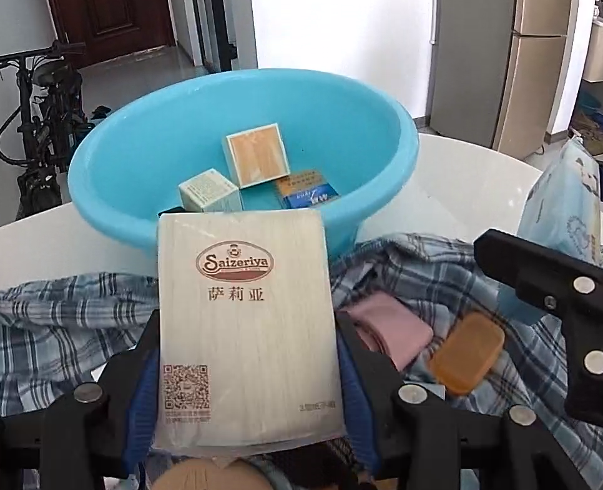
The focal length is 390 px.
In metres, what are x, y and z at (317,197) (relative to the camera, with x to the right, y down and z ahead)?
(0.017, -0.049, 0.396)

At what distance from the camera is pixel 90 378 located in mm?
265

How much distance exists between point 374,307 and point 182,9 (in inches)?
135.12

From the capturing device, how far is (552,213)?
0.391 ft

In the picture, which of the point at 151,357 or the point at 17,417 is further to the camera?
the point at 151,357

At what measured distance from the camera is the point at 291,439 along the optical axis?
0.092m

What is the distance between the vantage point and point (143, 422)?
7.6cm

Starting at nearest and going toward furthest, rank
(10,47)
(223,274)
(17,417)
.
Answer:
(17,417) → (223,274) → (10,47)

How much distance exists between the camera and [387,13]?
150.7cm

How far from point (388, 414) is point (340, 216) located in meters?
0.154

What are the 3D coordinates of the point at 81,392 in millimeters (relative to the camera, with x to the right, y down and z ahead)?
(-48, 34, 72)

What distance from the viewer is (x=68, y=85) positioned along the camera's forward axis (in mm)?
1487

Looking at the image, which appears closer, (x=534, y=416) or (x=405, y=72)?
(x=534, y=416)

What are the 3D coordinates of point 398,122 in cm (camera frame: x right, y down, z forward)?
(8.6, -10.4, 31.2)

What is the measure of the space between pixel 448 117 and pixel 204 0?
73.12 inches

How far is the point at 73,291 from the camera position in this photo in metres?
0.273

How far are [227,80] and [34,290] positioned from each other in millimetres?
313

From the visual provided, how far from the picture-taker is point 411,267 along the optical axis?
0.976ft

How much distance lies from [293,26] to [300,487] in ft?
5.199

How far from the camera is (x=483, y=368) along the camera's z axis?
0.825 ft

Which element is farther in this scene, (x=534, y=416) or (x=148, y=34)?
(x=148, y=34)

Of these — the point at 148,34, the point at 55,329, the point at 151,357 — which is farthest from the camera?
the point at 148,34

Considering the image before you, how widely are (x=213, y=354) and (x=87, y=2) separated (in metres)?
4.160
